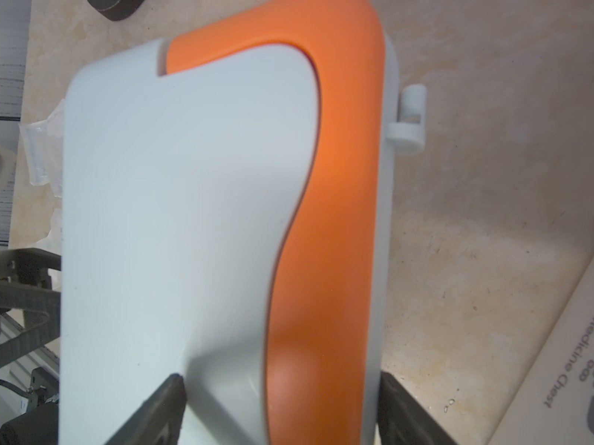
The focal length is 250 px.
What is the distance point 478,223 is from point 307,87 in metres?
0.174

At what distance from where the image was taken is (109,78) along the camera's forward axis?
99 millimetres

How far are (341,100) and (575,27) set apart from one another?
0.682 ft

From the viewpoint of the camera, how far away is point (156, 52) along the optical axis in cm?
9.3

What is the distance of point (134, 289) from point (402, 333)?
0.629 feet

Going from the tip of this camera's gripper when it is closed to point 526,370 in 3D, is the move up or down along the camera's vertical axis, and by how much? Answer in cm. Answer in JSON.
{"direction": "down", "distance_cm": 3.8}

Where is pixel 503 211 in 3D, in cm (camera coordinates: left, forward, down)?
(-14.1, 18.1, -0.6)

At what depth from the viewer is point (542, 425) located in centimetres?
16.9

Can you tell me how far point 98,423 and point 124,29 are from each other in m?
0.414

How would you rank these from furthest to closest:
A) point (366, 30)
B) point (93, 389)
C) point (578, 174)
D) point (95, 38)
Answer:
point (95, 38) → point (578, 174) → point (93, 389) → point (366, 30)

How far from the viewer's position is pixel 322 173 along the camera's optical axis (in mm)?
69

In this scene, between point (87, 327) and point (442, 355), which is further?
point (442, 355)

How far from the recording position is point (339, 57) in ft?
0.229

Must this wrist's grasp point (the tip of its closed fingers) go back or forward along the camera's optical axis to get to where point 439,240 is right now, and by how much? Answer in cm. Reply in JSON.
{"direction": "forward", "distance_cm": 10.2}

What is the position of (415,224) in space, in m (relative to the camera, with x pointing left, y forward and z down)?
(-0.092, 0.200, 0.002)

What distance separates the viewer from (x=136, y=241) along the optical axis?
9.4 centimetres

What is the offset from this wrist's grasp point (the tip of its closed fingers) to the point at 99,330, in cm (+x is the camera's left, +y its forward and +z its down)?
(8.2, 1.0, -1.0)

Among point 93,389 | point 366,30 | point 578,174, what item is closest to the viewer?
point 366,30

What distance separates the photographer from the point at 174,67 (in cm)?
8.9

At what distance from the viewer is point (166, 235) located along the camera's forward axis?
8.8 cm

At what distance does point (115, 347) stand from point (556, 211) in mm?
260

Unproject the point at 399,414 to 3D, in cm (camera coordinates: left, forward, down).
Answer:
(-3.0, 7.4, 5.4)

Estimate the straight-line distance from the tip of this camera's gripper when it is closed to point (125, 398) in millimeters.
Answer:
69

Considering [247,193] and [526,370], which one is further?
[526,370]

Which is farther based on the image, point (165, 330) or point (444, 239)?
point (444, 239)

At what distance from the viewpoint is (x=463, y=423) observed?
18.6cm

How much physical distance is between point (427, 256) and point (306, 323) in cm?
15.9
